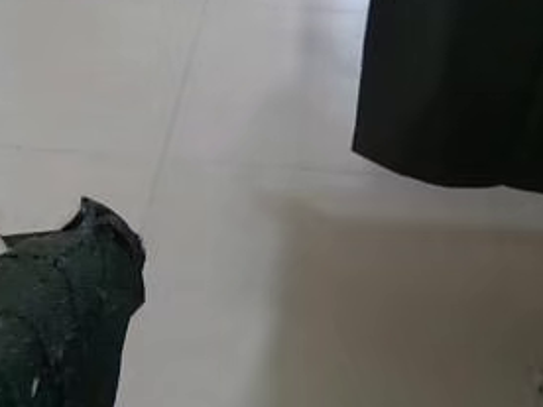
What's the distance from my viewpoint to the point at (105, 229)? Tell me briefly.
The depth of the point at (105, 229) is 9.7 centimetres.

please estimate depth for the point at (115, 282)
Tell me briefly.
The point at (115, 282) lies at roughly 9.4 centimetres from the camera.

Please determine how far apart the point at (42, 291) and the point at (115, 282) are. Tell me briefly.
The point at (42, 291) and the point at (115, 282) are 1.4 centimetres apart.

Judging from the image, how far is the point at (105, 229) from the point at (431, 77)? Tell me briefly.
The real-world distance between the point at (105, 229) and the point at (431, 77) is approximately 86.4 centimetres.

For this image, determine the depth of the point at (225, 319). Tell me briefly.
From where the picture was taken, the point at (225, 319) is about 103.3 centimetres away.

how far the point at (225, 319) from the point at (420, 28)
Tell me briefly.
A string stretched from the point at (225, 319) to the point at (420, 28) would measure 43.6 centimetres.

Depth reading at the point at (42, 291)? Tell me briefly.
Relative to the camera, the point at (42, 291) sits at a depth of 8.1 centimetres.

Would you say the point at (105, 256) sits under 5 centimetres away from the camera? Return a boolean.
false

